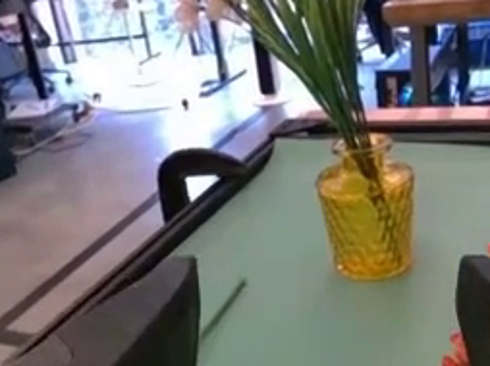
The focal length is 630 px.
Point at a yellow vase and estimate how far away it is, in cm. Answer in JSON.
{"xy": [365, 185], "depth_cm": 45.6}
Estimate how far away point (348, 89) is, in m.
0.438
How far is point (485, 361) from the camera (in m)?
0.095
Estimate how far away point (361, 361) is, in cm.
38.6
